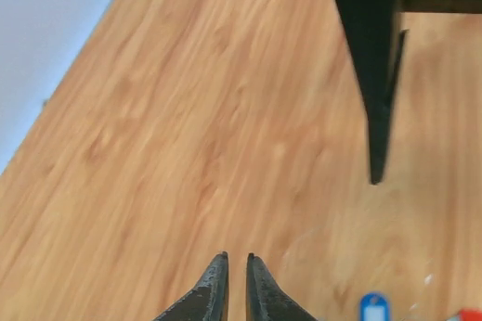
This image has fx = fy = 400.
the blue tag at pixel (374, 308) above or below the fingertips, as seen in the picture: below
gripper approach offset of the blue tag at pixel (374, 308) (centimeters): 6.1
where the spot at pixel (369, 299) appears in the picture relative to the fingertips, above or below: below
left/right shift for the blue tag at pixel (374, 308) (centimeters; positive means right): 10.5
